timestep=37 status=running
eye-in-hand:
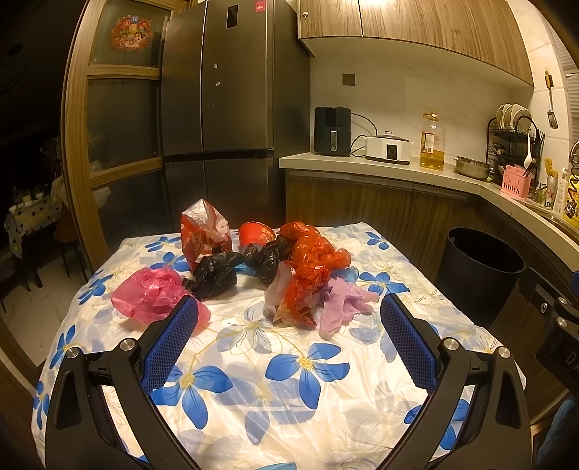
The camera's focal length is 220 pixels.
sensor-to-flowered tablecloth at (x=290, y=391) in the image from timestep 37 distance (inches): 8.1
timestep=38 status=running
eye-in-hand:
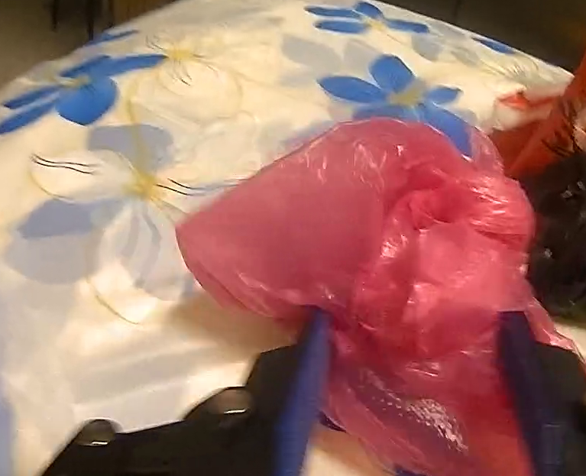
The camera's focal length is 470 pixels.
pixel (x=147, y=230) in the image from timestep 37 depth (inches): 48.4
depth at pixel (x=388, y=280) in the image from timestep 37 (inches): 15.9
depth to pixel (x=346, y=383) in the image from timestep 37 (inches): 8.5
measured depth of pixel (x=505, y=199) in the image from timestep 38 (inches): 4.2
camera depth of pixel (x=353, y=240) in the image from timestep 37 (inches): 23.0
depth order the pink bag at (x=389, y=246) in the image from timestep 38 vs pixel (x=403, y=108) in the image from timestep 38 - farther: pixel (x=403, y=108) in the image from timestep 38
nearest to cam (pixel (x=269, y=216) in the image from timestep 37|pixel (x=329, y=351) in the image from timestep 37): pixel (x=329, y=351) in the image from timestep 37
